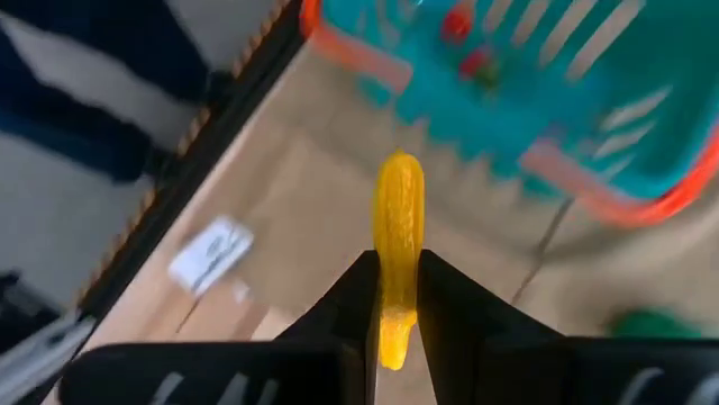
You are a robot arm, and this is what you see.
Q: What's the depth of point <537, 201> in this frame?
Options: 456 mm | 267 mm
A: 267 mm
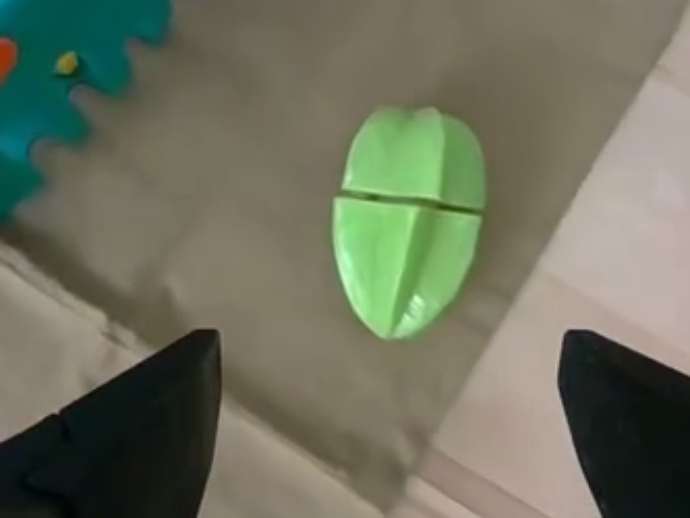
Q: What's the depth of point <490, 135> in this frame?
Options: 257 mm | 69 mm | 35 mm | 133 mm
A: 257 mm
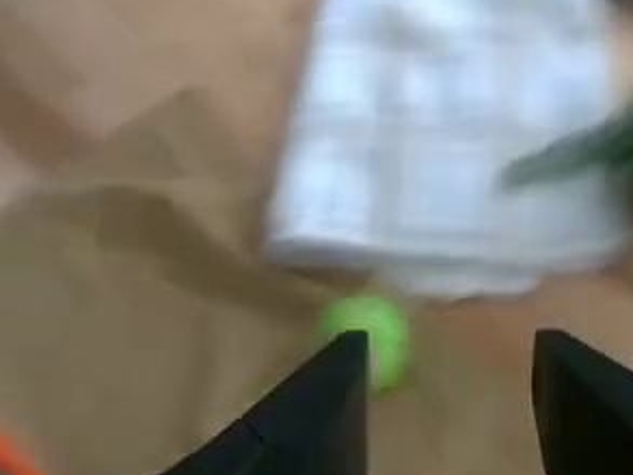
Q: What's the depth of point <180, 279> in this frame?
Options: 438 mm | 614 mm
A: 438 mm
